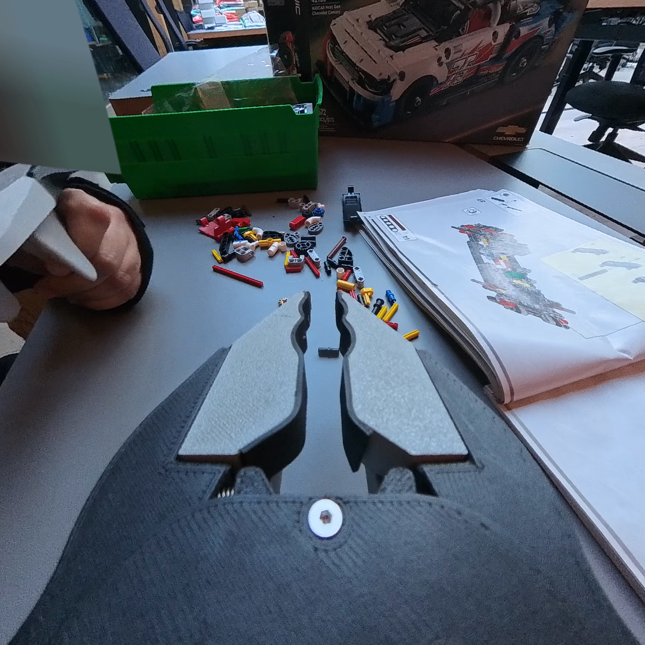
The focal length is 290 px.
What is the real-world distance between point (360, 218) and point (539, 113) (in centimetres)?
38.0

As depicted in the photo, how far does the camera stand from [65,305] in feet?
0.887

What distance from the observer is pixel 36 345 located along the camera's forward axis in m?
0.239

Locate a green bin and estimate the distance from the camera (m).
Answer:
[219, 150], 0.365 m

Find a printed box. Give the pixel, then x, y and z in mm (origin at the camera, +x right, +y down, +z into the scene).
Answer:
[444,54], at (188, -412, 437)

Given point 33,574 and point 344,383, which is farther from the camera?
point 33,574

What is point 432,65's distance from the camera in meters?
0.450

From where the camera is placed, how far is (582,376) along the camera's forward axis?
0.588 ft

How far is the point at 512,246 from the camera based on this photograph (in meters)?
0.277

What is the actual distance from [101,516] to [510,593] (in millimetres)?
70

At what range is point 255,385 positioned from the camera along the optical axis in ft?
0.268

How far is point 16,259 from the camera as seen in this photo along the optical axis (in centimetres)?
18.8

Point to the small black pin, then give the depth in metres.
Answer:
(328, 352), 0.215 metres

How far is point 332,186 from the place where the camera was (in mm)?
417

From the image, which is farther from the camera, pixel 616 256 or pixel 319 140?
pixel 319 140

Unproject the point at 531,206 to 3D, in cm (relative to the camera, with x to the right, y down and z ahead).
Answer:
(23.7, -13.2, 32.3)

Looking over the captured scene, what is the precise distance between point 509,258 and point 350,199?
205 mm

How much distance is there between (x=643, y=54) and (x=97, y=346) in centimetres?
287.1

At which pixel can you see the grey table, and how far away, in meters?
(131, 367), 0.219 meters

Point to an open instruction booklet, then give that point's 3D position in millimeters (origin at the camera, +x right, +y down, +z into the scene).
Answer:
(500, 293), at (141, -23, 226)

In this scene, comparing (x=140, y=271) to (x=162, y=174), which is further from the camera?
(x=162, y=174)

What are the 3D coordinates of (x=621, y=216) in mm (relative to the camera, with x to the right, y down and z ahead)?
(340, -120, 323)

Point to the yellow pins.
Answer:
(389, 313)
